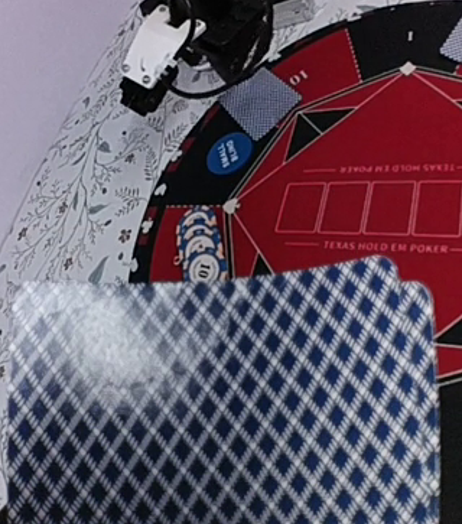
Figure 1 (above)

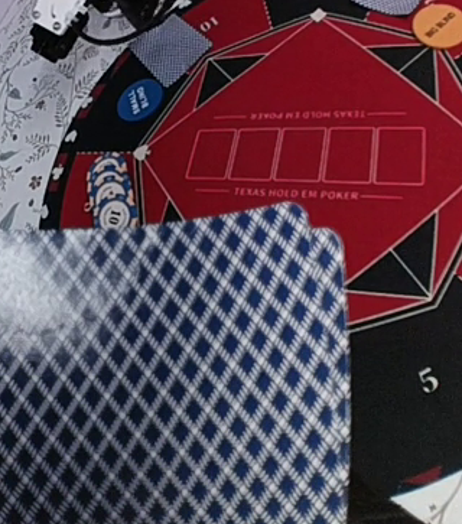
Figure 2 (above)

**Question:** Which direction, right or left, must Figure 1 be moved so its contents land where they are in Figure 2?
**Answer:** left

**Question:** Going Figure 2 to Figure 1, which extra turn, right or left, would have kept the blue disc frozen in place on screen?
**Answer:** right

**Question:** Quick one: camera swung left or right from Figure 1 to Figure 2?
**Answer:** right

